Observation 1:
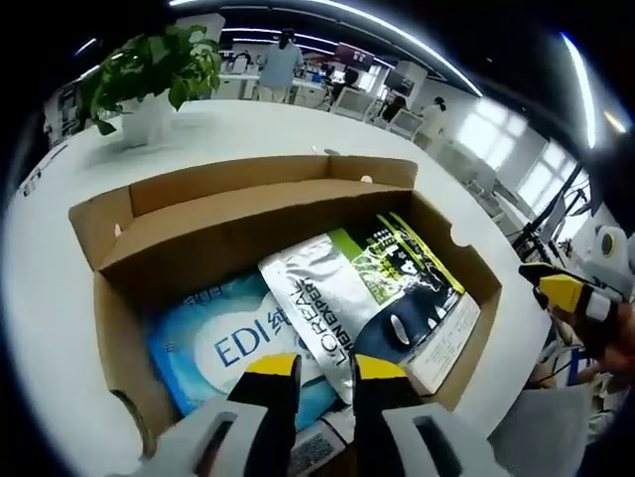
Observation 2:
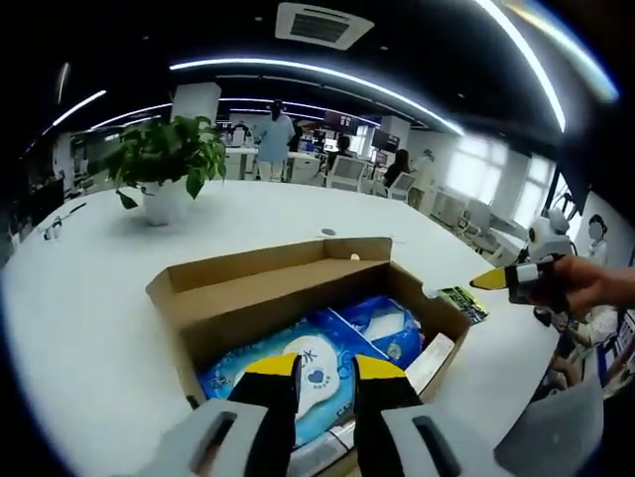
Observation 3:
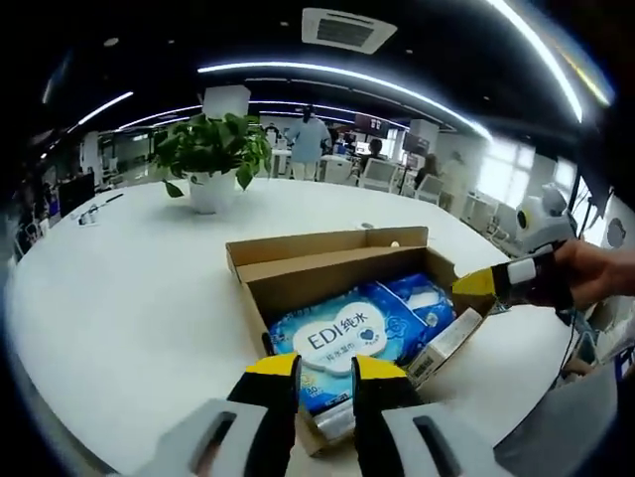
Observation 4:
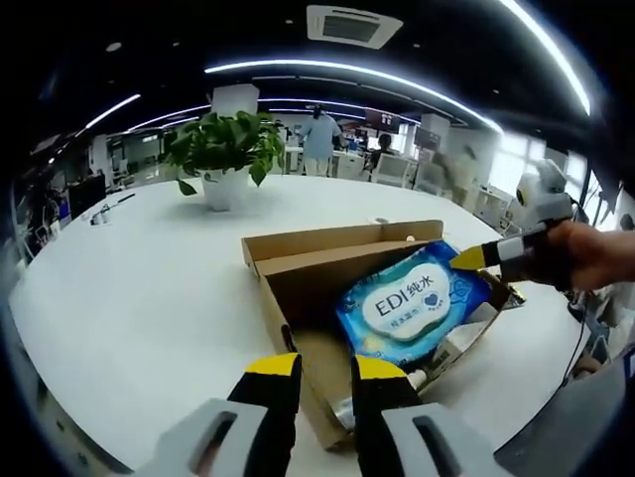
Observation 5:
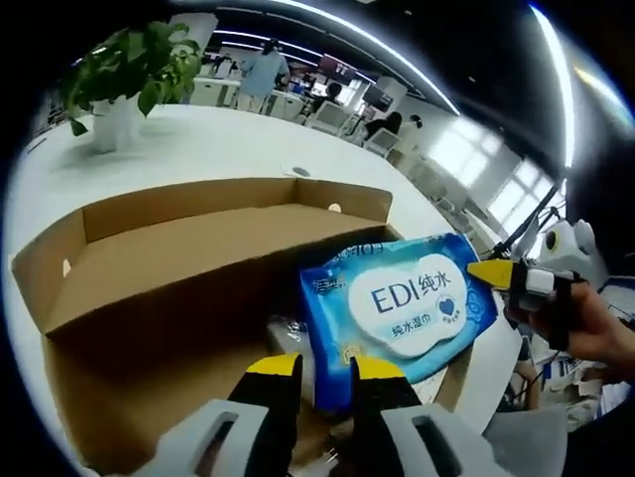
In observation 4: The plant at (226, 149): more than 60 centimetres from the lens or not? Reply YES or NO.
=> NO
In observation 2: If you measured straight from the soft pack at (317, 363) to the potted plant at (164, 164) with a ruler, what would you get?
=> 48.6 centimetres
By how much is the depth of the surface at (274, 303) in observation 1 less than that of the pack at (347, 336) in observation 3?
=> 7.5 centimetres
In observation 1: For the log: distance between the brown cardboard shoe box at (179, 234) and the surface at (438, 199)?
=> 56.2 centimetres
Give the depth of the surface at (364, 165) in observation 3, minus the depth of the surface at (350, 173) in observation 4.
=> -42.7 centimetres
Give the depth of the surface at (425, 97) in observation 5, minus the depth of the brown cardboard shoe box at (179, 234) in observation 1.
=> 363.6 centimetres
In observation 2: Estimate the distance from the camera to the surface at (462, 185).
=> 380.7 centimetres
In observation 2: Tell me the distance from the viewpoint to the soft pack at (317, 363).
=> 19.1 centimetres
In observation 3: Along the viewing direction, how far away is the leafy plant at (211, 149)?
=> 39.2 centimetres
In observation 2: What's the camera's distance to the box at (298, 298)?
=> 21.4 centimetres
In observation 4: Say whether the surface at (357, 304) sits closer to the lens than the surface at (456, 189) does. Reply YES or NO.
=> YES
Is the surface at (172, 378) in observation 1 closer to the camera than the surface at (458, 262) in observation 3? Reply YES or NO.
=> YES
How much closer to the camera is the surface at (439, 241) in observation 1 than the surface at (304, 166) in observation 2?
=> 261.1 centimetres
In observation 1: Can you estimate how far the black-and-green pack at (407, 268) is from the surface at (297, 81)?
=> 306.0 centimetres
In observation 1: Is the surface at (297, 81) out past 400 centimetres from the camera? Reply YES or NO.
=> NO
